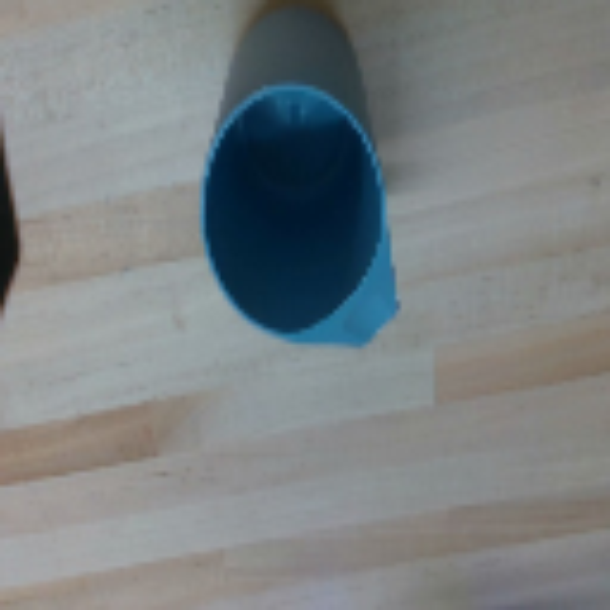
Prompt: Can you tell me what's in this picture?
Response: A hollow, cup-like container with a blue interior and a grey outside sits on a light wooden surface made of planks, with a bit of something dark at the left edge.

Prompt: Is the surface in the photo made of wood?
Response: Yes, it looks like wood.

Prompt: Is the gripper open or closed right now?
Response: I can't tell, because only a dark sliver shows at the left edge and the gripper isn't clearly in view.

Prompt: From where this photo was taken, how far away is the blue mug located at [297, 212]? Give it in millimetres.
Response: 337 millimeters

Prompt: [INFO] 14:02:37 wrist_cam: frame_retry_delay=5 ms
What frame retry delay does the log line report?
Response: The log line reports a frame retry delay of 5 ms.

